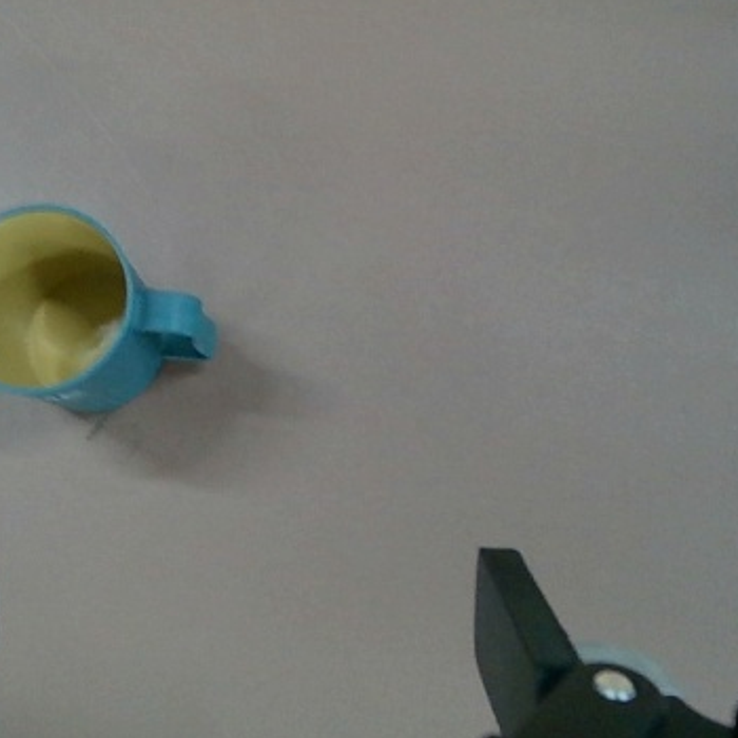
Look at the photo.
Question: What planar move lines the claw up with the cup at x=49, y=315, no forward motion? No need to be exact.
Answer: 12 cm to the left, 2 cm up.

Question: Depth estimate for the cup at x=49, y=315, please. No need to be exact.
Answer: About 43 cm.

